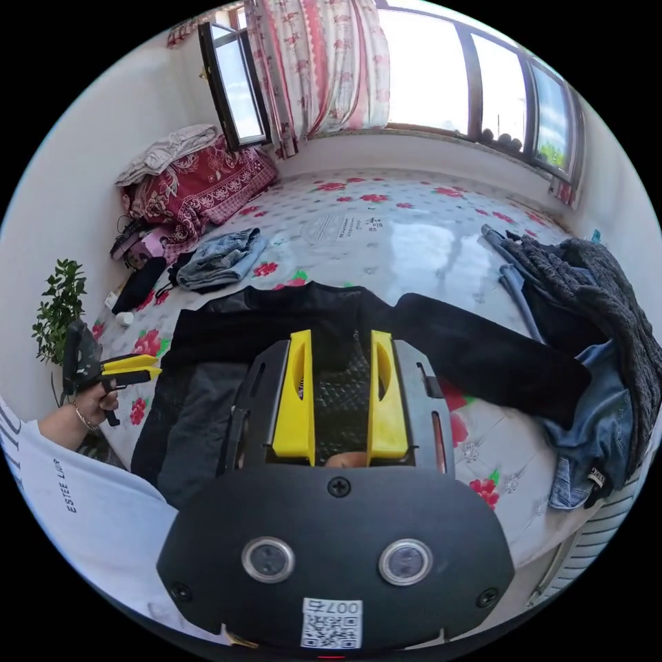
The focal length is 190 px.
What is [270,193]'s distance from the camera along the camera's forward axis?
112.2cm

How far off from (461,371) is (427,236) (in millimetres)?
505

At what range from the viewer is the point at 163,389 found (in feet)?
1.105

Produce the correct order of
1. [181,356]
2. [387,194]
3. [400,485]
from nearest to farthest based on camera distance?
[400,485], [181,356], [387,194]

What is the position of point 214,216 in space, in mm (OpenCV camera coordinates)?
(-675, -706, 861)

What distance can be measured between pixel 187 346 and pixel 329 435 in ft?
1.205

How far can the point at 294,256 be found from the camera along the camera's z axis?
578 mm

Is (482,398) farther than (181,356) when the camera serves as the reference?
No

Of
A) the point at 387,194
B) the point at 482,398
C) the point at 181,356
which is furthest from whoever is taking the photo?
the point at 387,194

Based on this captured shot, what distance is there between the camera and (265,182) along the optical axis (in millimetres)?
1171

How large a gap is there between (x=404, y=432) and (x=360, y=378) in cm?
24.7

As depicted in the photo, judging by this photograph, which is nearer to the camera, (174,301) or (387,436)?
(387,436)

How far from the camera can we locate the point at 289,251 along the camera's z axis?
1.977 feet

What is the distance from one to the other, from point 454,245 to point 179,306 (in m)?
0.947

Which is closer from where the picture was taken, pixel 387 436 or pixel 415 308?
pixel 387 436

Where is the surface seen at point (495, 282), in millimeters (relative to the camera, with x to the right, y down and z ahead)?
(465, -162, 423)

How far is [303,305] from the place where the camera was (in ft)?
1.384

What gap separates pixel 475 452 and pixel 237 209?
153.7 cm

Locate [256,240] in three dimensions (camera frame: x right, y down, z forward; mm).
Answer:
(-273, -354, 612)

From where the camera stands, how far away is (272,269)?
0.555 meters

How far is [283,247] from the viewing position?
62.4 centimetres

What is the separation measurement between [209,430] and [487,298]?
68.3 cm

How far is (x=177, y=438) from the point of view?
0.276 meters
